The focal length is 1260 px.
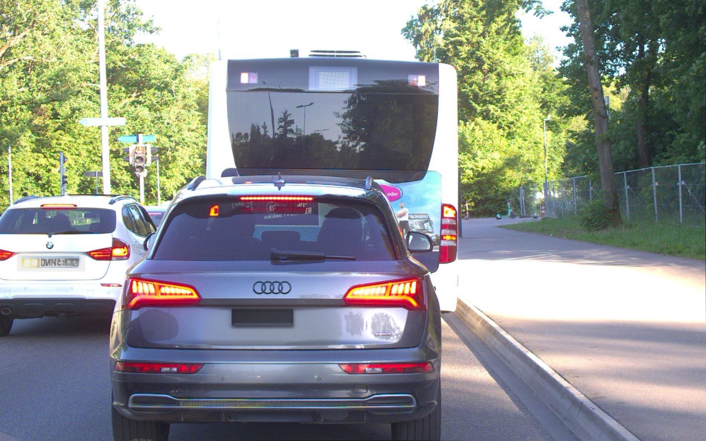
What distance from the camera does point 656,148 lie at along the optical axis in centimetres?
5213

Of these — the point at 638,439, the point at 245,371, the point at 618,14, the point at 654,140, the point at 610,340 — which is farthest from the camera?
the point at 654,140

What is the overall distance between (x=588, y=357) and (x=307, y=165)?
342 centimetres

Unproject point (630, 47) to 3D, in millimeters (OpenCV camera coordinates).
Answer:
(10701, -6410, 48191)

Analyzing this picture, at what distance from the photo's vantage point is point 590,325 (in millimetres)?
13041

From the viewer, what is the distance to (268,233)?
669 centimetres

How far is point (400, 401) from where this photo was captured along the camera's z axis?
6.50 m

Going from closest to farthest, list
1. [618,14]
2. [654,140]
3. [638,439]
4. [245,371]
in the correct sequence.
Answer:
[245,371] → [638,439] → [618,14] → [654,140]

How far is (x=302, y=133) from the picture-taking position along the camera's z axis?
12.3m

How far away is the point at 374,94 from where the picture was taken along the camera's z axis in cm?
1234

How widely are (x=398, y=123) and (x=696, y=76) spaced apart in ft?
101

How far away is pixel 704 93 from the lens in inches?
1479

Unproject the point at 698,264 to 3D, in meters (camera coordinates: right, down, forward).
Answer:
(6.22, 0.85, 22.55)

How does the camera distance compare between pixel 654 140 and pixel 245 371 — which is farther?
pixel 654 140

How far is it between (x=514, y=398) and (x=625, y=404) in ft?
5.05

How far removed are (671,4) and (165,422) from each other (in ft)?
117

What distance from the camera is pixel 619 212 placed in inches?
1533

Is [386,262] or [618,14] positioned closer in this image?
[386,262]

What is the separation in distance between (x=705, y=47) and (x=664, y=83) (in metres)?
13.9

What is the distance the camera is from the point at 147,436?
705cm

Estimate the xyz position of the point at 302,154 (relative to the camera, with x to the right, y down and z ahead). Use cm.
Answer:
(-47, -60, 1238)

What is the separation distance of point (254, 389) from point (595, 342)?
19.3 ft

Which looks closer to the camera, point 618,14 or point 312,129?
point 312,129
